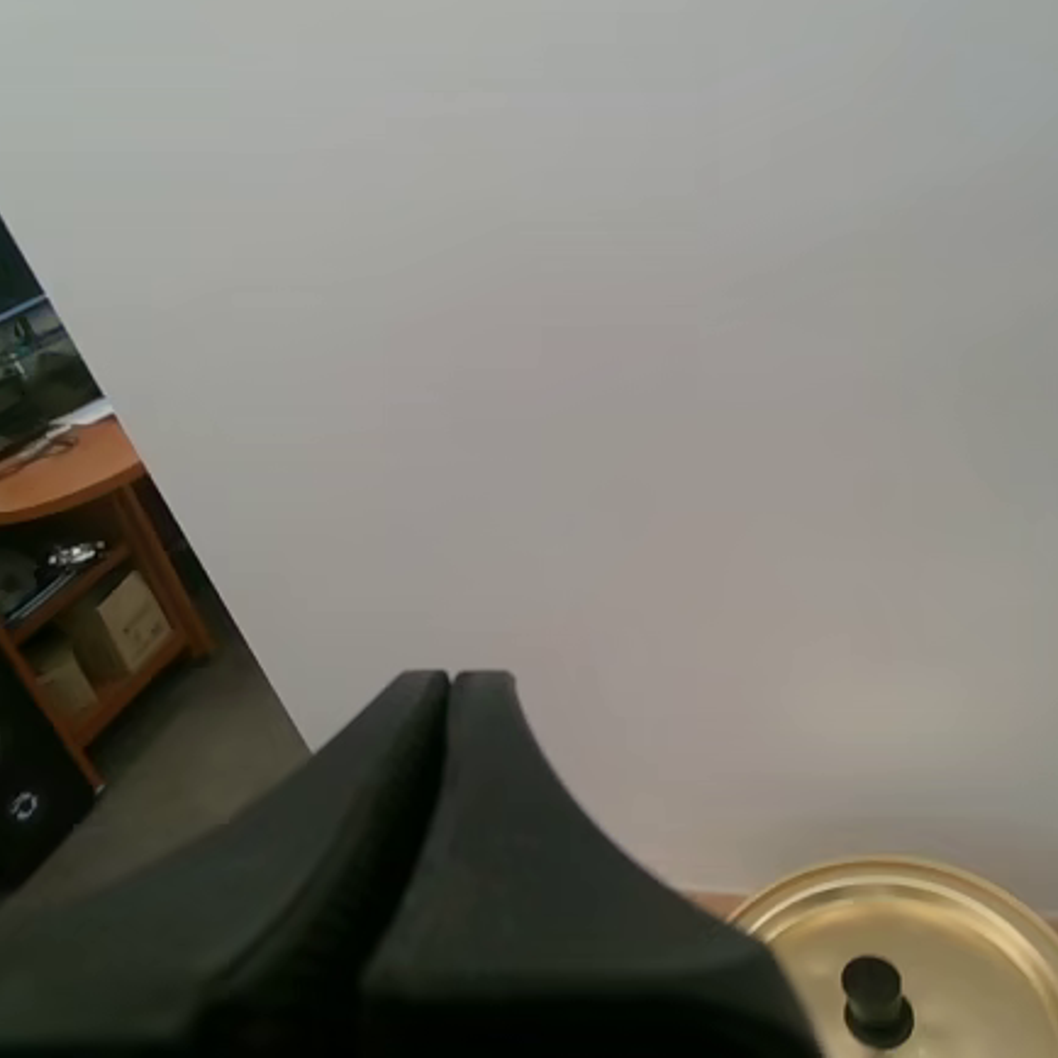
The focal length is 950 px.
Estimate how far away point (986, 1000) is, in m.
0.385
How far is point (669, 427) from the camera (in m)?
0.414
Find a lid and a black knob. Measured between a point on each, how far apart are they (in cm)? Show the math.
Lid: pixel (912, 959), depth ≈ 41.0 cm
Black knob: pixel (878, 1015), depth ≈ 37.1 cm
Difference in the image plane ≈ 2.8 cm
Depth difference = 41.0 - 37.1 = 3.9 cm
Total distance = √(difference in the image plane² + depth difference²) = √(2.8² + 3.9²) = 4.8 cm
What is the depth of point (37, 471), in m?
2.007
